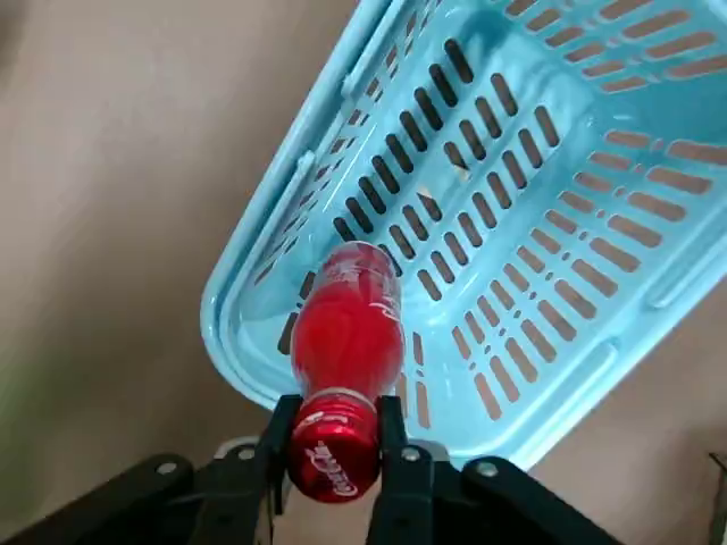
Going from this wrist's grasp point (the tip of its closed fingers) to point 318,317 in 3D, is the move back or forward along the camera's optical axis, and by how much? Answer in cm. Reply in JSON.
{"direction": "forward", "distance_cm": 3.0}

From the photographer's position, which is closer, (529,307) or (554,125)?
(529,307)

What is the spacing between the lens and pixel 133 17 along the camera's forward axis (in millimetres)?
352

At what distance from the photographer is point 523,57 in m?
0.358

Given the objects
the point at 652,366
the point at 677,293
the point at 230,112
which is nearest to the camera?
the point at 677,293

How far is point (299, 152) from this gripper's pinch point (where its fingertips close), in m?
0.131

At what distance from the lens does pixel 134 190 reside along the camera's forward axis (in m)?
0.402

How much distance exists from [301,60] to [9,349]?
16.68 inches

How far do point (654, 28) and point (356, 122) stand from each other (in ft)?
0.591

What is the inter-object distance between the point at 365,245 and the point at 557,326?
0.146 metres

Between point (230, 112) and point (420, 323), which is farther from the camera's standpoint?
point (420, 323)

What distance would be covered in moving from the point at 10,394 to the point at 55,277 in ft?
0.530

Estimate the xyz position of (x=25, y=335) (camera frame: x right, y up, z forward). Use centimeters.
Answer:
(-35.5, -5.9, 45.6)

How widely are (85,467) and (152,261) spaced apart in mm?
287

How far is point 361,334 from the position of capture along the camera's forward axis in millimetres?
177

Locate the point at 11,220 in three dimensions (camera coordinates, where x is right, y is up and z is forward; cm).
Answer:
(-33.4, 5.5, 41.2)

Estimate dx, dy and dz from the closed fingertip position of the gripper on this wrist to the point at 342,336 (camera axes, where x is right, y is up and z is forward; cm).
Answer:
(-0.1, 2.8, 1.9)

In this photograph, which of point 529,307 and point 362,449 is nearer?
point 362,449

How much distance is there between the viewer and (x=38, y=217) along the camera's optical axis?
41.1 cm

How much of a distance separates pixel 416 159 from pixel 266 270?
18.0 cm

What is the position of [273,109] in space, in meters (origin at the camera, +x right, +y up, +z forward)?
(-0.079, 0.145, 0.377)

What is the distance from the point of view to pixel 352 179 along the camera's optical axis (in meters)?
0.395

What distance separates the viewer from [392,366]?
182mm

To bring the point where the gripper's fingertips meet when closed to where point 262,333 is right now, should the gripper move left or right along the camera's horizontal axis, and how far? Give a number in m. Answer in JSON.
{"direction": "left", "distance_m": 0.058}

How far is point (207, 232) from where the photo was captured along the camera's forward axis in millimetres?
416

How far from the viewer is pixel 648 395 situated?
0.481 metres

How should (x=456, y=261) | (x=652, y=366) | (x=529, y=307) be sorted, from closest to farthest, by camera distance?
(x=529, y=307), (x=456, y=261), (x=652, y=366)
